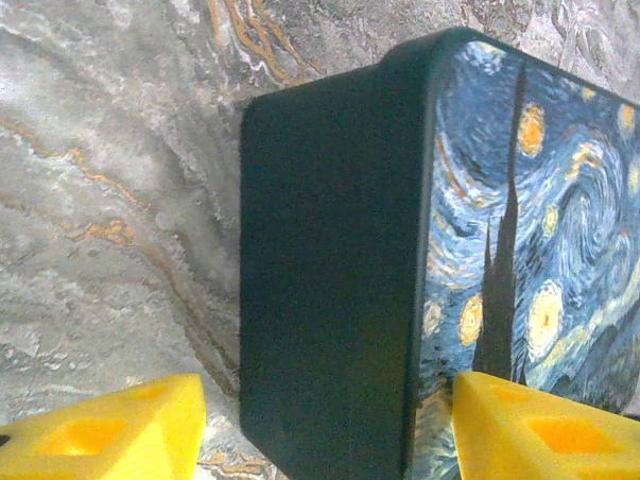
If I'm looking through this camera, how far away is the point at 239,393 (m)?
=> 0.142
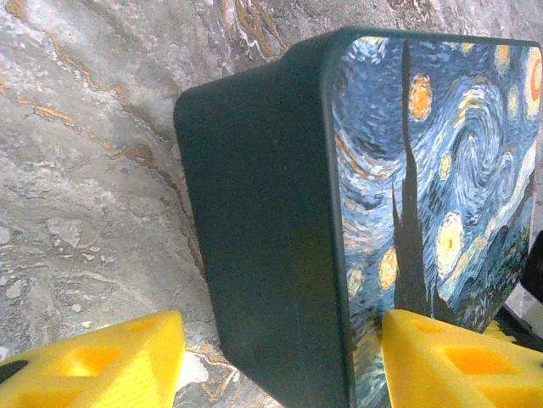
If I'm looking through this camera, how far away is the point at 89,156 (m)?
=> 0.104
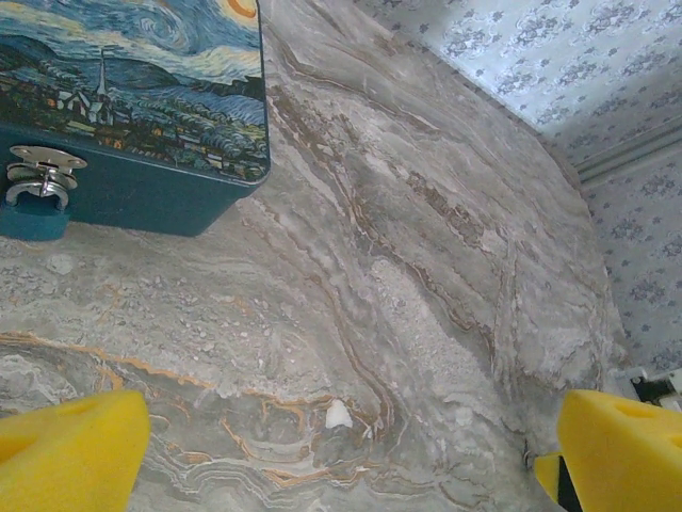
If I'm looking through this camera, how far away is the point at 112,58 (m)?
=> 0.163
